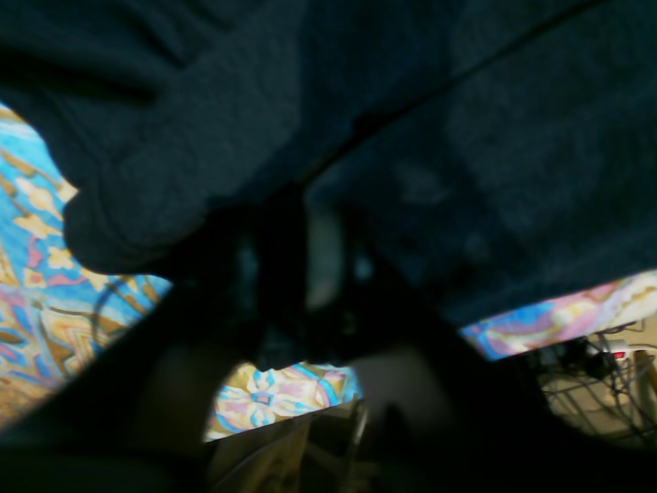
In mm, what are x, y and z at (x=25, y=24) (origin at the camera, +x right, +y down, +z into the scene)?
(-84, -61, 97)

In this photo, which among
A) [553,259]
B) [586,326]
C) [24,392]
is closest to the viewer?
[553,259]

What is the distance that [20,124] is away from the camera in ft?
0.429

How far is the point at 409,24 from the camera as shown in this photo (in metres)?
0.095

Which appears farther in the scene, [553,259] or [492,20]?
[553,259]

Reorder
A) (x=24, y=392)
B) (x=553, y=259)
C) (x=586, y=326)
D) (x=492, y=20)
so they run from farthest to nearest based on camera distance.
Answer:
(x=24, y=392), (x=586, y=326), (x=553, y=259), (x=492, y=20)

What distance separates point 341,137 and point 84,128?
87mm

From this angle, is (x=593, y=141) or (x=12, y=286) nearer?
(x=593, y=141)

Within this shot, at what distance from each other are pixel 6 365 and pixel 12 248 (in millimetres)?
111

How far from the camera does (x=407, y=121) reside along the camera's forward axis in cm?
10.8

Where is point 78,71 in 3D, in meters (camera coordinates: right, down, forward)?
(-0.073, -0.051, 0.104)

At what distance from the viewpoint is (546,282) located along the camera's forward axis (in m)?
0.132

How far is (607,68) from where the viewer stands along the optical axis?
0.100 meters

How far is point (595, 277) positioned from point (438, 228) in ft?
0.183

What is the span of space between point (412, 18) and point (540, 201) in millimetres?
66

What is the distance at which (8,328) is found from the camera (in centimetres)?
20.2

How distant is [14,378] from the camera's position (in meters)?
0.232

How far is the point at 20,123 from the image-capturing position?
0.428 ft

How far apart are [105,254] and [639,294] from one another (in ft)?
0.643

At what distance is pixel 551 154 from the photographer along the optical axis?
0.112m

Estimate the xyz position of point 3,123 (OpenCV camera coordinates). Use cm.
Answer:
(-12.2, -4.6, 13.1)

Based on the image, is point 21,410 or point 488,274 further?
point 21,410
